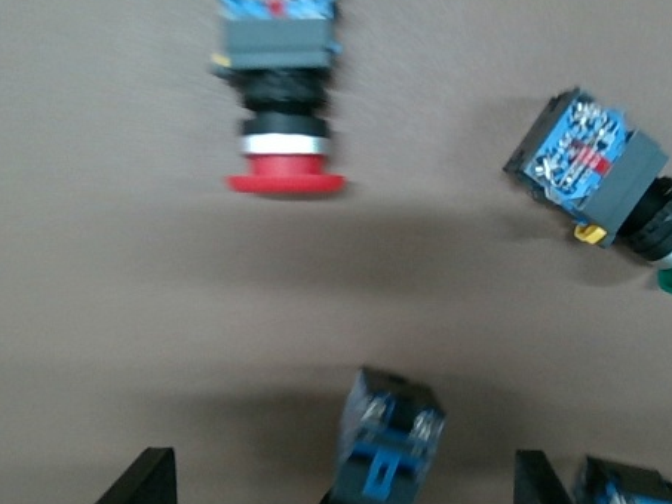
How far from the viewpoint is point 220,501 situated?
9.24 inches

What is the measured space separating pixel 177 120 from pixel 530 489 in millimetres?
159

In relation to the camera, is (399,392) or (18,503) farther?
(18,503)

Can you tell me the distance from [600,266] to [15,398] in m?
0.23

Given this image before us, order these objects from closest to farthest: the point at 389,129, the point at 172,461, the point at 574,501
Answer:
the point at 172,461 < the point at 389,129 < the point at 574,501

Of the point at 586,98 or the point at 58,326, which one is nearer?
the point at 586,98

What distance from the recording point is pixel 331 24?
17.7cm

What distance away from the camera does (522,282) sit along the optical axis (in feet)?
0.70

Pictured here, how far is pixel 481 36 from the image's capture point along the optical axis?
0.637ft

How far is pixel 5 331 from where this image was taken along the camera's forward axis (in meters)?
0.22

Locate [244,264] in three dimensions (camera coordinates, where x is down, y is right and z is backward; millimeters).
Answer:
(5, -33, -214)

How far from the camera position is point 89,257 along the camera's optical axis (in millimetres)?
214

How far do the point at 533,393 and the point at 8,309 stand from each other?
0.20 metres

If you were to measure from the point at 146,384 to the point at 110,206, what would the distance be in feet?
0.22

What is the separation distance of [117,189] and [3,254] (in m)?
0.05

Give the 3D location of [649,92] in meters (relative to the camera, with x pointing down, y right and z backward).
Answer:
(-0.057, 0.112, -0.195)

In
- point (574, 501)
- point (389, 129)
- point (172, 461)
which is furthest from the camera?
point (574, 501)

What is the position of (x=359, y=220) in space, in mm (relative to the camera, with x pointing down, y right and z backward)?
(-12, 9, -209)

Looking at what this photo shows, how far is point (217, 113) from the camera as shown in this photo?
0.20 metres

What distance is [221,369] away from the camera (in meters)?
0.22

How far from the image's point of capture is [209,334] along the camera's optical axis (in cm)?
22.0

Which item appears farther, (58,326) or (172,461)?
(58,326)

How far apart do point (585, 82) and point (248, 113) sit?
0.12 meters
